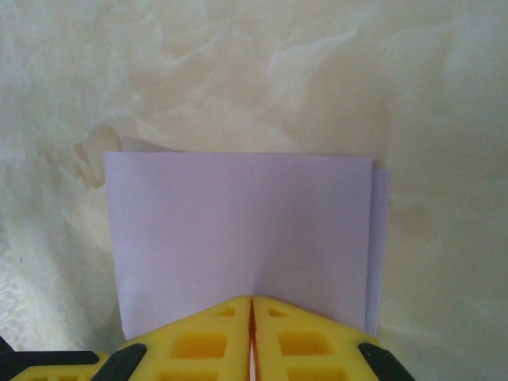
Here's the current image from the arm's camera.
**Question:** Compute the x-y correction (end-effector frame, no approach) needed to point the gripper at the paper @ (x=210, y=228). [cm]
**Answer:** left by 1.4 centimeters / up by 2.1 centimeters

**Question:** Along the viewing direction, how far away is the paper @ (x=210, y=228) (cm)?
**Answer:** 9.7 centimeters

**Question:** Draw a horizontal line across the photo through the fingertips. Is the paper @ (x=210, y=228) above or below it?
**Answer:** above

